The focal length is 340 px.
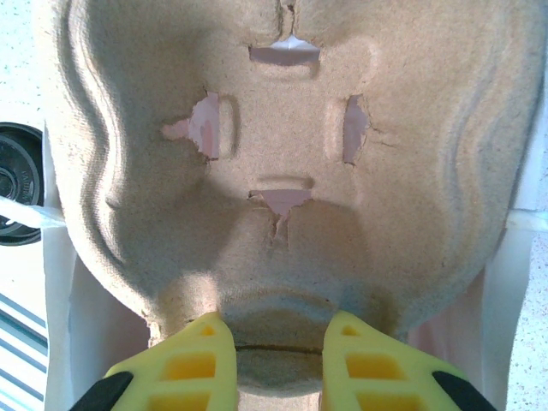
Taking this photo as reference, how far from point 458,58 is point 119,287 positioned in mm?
95

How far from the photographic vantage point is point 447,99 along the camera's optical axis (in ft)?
0.25

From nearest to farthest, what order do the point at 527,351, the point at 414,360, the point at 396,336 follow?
the point at 414,360 → the point at 396,336 → the point at 527,351

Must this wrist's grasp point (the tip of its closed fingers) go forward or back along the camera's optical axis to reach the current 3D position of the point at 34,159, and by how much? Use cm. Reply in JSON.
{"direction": "forward", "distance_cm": 13.3}

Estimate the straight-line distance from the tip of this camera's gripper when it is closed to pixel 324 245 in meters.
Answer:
0.03

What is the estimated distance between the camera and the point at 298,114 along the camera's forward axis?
0.339ft

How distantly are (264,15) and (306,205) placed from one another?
0.05 m

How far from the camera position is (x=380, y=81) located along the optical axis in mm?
88

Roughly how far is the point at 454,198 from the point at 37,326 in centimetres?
43.0

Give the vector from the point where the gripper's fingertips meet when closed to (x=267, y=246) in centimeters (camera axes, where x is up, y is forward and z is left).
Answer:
(2.4, 0.2, 0.4)

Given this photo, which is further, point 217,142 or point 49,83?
point 217,142

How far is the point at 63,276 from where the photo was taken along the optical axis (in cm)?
13.3

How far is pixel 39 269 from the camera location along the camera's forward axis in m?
0.35

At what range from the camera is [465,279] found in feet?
0.27

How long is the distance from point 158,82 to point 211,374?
71 mm

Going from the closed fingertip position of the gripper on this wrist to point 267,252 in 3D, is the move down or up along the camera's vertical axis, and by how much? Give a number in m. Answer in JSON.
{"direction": "up", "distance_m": 0.023}

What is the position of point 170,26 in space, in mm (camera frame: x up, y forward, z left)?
(44, 81, 25)

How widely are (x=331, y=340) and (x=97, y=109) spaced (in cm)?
7.3

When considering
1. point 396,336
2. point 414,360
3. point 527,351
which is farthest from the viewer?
point 527,351

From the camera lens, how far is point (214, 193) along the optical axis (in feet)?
0.35

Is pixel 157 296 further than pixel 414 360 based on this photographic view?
Yes

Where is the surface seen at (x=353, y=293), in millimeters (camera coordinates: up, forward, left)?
(-23, 91, -21)

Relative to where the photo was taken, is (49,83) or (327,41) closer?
(49,83)

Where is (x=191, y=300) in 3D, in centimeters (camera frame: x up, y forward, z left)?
(-2.5, 9.1, 2.3)

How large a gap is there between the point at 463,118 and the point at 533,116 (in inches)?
0.54

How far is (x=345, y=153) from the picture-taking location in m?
0.11

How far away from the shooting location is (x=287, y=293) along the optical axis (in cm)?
8.6
